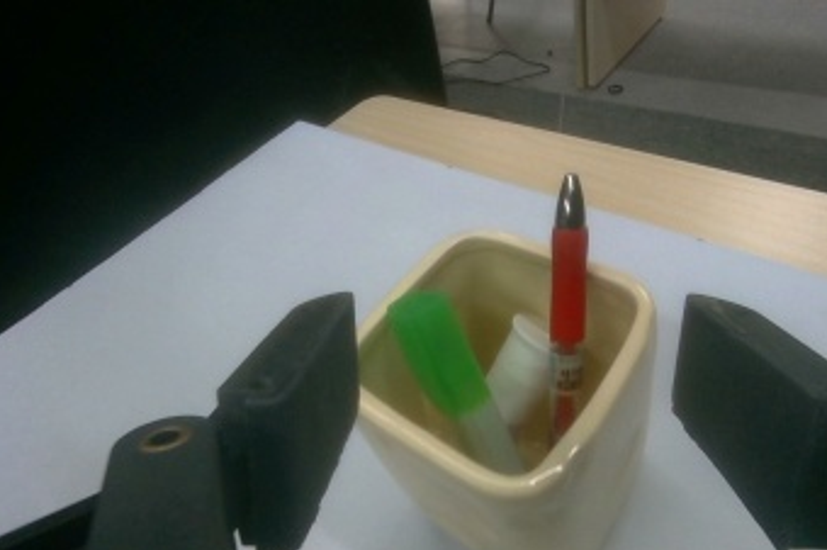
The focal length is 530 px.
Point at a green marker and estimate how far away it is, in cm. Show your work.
Pixel: (441, 358)
Opposite edges: (428, 400), (482, 373)
Size in the image = √((482 − 428)² + (400 − 373)²) = 60 px
Real size ≈ 2.0 cm
Distance from the camera = focal length × real size / size in the image = 530 × 2.0 / 60 = 17.7 cm
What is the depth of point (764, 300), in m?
0.289
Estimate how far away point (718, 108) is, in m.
1.573
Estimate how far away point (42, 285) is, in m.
0.647
